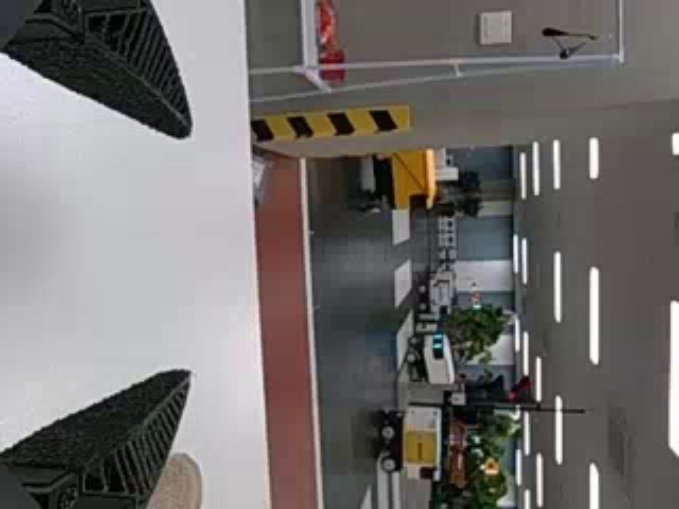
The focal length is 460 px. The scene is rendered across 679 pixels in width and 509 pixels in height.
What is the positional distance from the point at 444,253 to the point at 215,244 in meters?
10.19

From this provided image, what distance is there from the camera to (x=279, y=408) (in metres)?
2.74

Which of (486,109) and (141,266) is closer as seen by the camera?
(141,266)

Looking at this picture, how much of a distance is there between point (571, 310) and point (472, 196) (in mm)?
3844

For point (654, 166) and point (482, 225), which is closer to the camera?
point (654, 166)

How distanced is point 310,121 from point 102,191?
185.6 cm

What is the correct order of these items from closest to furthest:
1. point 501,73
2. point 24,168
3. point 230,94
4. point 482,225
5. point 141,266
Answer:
point 24,168
point 141,266
point 230,94
point 501,73
point 482,225

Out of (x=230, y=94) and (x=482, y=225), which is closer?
(x=230, y=94)

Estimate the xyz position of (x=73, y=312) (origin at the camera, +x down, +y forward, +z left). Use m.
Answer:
(0.033, 0.267, 0.148)

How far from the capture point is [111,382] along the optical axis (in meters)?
0.29

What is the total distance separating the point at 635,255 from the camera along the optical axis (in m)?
4.40

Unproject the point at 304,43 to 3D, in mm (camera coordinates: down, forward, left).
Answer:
(-772, 1685, 125)

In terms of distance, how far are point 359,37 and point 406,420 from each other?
14.490 feet

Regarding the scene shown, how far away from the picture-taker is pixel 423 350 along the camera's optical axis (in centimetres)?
761.7

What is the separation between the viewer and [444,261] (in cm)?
1030.0

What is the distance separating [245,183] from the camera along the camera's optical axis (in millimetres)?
460

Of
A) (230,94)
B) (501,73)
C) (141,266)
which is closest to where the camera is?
(141,266)

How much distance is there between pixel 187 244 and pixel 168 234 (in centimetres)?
2.4

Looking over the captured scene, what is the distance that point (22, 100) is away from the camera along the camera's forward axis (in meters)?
0.24

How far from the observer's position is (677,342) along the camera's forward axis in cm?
341.8

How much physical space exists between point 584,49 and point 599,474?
18.673 feet

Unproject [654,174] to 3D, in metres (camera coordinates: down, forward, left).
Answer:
(-0.716, 3.895, -2.831)

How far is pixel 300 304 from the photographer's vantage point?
10.144ft
